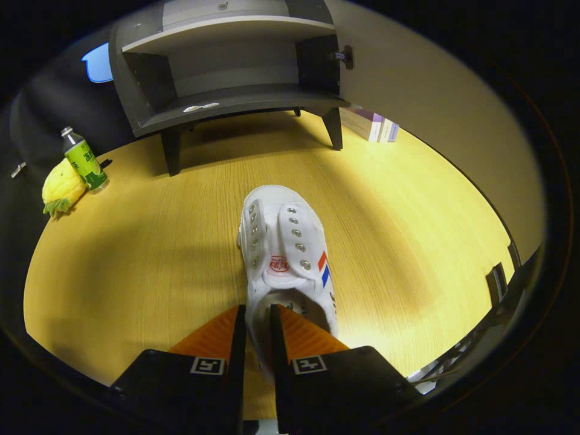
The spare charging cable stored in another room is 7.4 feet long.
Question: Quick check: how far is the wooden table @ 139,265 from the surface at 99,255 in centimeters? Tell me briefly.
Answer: ~9.1 cm

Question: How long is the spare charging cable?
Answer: 7.4 feet

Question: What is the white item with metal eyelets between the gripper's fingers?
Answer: It is a white shoe without laces.

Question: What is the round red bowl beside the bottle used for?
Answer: There is no red bowl beside the bottle; the thing next to it is a yellow object with green at one end.

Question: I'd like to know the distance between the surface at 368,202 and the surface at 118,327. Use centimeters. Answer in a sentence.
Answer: I'd say 37.9 cm.

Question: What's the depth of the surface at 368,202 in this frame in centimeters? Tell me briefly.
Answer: 27.0 cm or so.

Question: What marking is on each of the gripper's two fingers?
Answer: A black-and-white square marker

